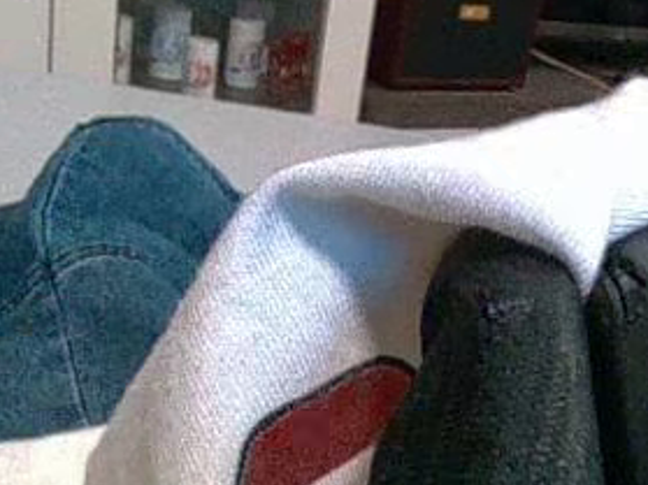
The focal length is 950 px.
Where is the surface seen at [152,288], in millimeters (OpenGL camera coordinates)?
(-56, -15, -336)

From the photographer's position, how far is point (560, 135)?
8.9 centimetres

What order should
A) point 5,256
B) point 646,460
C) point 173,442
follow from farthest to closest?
point 5,256 > point 173,442 > point 646,460

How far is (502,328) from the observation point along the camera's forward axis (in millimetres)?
70

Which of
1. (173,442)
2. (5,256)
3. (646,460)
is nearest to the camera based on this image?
(646,460)

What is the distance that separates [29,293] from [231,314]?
25.9cm

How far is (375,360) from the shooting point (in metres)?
0.095

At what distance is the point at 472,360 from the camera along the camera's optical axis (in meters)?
0.068

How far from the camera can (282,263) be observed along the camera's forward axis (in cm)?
9.3

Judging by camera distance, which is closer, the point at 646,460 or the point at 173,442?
the point at 646,460

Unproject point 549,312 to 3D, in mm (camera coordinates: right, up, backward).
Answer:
(17, -5, -72)

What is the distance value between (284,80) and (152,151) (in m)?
0.786

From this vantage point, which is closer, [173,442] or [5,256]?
[173,442]

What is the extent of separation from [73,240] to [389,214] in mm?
275

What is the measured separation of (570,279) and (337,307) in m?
0.025

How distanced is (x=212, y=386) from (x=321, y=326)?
0.012 metres

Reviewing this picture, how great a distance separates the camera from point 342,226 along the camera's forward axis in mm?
92

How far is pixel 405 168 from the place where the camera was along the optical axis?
8.4cm

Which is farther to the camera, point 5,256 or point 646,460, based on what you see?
point 5,256

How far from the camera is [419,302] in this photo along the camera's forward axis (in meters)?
0.094

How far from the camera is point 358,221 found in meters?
0.092

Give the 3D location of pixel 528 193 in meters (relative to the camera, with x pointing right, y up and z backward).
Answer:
(0.017, 0.004, -0.079)
